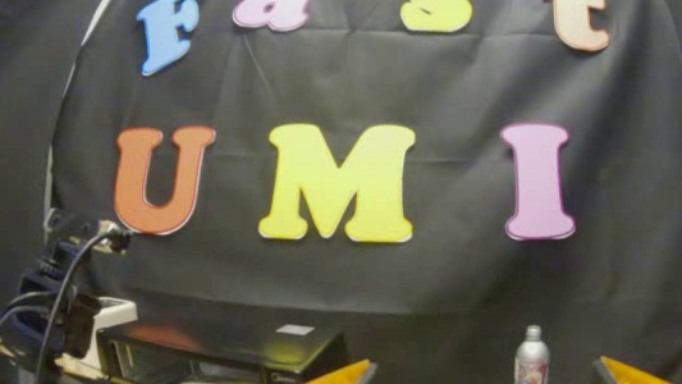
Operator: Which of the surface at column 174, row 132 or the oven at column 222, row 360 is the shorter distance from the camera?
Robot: oven at column 222, row 360
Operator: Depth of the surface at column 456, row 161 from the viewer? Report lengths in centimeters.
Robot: 87.5
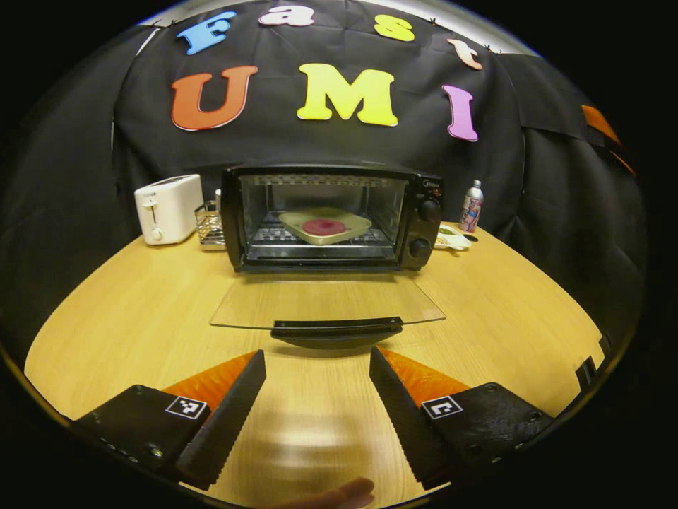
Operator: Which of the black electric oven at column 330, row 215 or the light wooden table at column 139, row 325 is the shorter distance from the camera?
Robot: light wooden table
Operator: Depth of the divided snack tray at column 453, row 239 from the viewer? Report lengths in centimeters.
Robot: 48.9
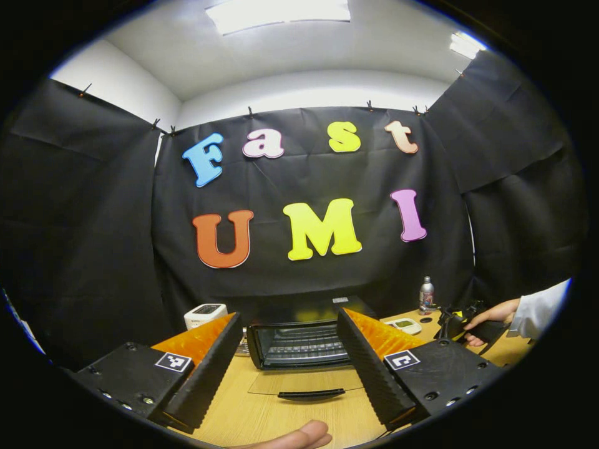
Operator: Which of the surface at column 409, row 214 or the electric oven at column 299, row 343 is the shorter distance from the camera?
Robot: electric oven at column 299, row 343
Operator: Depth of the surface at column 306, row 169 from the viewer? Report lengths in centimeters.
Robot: 95.3
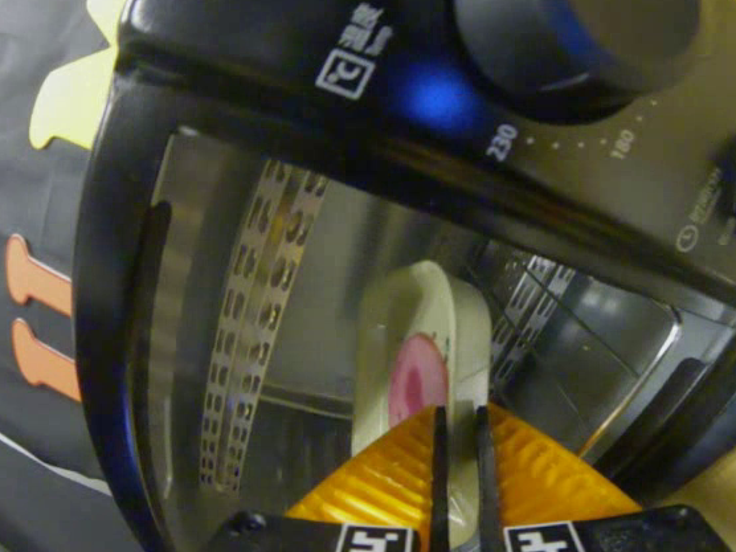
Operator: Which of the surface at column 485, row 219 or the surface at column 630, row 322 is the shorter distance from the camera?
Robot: surface at column 485, row 219
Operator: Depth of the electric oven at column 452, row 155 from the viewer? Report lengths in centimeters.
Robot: 6.0
